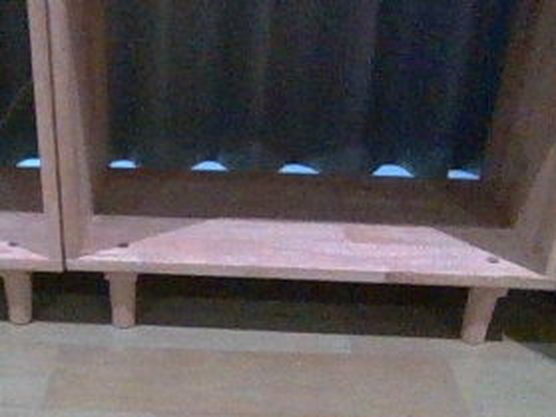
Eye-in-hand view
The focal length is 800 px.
Q1. what is distance of the surface at (391, 166) to the camera
Reply in plain English.
A1. 128.2 cm from the camera.

Q2. How far is it from the surface at (46, 382) over to the surface at (128, 286)? Reply in plain English.
A2. About 17.0 cm, straight-line.

Q3. The surface at (164, 74): less than 70 cm from camera? (Y/N)
A3. N

Q4. Has the surface at (128, 286) got more than 42 cm of space between it and the camera? (Y/N)
A4. Y

Q5. farther from camera: the surface at (46, 382) or the surface at (94, 112)? Reply in plain English.
A5. The surface at (94, 112) is farther.

Q6. Tell me if the surface at (339, 266) is farther away than the surface at (341, 194). (Y/N)
A6. N

